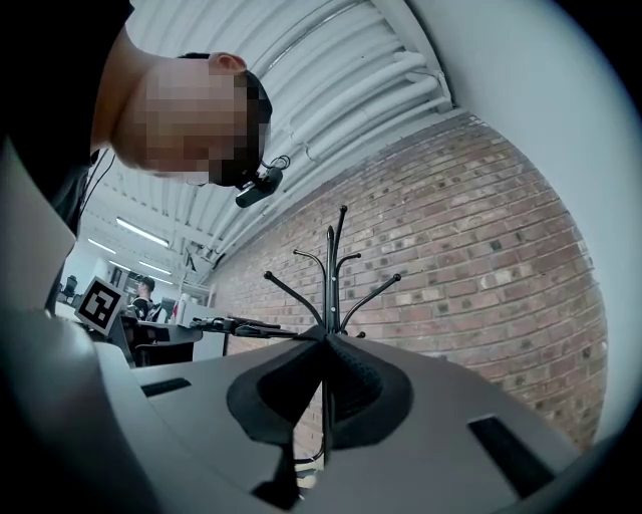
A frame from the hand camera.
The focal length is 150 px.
(1) Distance of point x=212, y=195 relative to point x=408, y=290? [meters]
Solution: 2.45 meters
(2) Which is more close to camera, point x=316, y=275 or point x=408, y=290?
Solution: point x=408, y=290
(3) Camera distance of point x=330, y=202? [meters]
Solution: 1.08 meters
(4) Which is farther out, point x=185, y=278 or point x=212, y=195?
Solution: point x=185, y=278
(5) How far back from the lens is point x=211, y=252? [meters]
Solution: 2.44 meters
